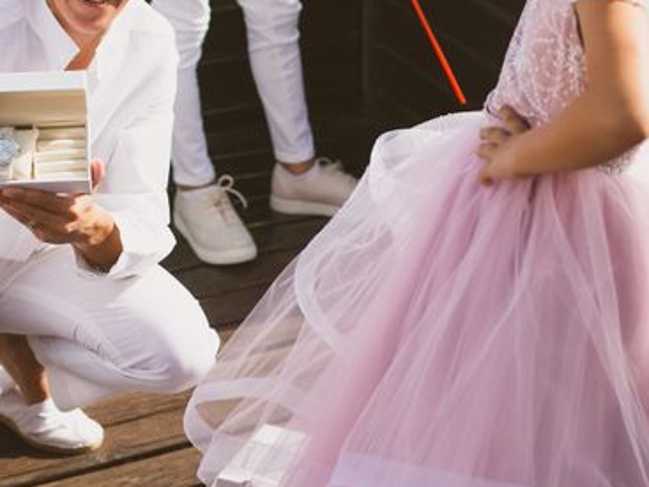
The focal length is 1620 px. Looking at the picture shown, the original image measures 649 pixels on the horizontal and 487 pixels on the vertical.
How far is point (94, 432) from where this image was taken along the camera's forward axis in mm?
2958

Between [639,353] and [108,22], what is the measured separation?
978 mm

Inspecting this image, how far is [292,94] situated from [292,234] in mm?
319

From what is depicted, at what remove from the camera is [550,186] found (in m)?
2.13

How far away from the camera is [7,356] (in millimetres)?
2885

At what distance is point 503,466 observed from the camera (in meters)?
2.14

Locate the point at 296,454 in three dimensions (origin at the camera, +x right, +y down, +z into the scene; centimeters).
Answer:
(-4, 31, 236)

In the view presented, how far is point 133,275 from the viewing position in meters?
2.69

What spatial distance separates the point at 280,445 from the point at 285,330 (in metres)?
0.19

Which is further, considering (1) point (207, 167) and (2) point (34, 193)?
(1) point (207, 167)

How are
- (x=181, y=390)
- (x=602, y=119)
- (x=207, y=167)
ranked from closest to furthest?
1. (x=602, y=119)
2. (x=181, y=390)
3. (x=207, y=167)

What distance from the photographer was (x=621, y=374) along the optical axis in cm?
212

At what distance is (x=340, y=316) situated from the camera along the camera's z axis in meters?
2.38

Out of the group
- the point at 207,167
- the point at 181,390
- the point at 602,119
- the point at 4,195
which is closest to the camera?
the point at 602,119

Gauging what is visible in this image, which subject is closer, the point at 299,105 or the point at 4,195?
the point at 4,195

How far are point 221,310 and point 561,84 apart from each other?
1.50 meters

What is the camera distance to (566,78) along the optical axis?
6.69 ft

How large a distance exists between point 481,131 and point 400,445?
0.44 meters

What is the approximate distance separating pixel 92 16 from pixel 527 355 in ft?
2.88

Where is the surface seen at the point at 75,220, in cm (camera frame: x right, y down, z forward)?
(-37, -3, 238)

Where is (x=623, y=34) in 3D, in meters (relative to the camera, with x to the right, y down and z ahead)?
(0.36, -0.25, 1.91)

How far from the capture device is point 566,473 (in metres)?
2.13

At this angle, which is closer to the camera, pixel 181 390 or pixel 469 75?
pixel 181 390
